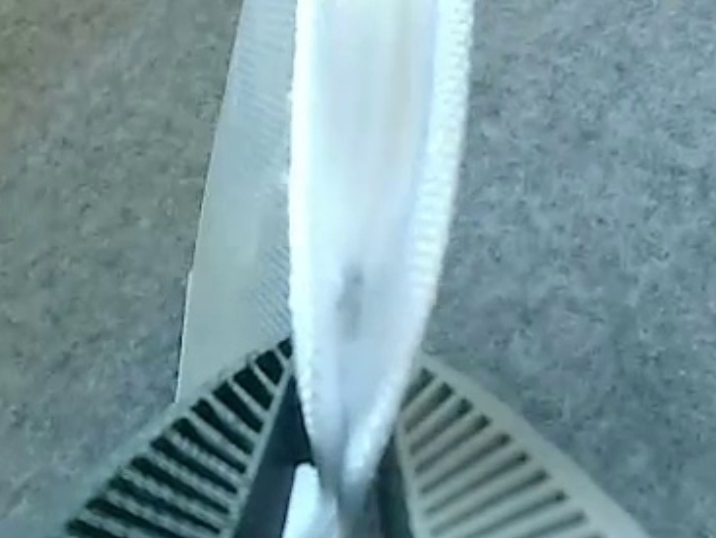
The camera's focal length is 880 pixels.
<question>Is pixel [501, 100] more distant from the camera than 20 centimeters?</question>
<answer>Yes.</answer>
<question>quick q: the pouch at [364, 98] under 20 centimeters from the cam?</question>
<answer>Yes.</answer>
<question>What's the distance to pixel [353, 415] from the camera position? (in cm) A rough figure will do. Digits only.</question>
<answer>11</answer>
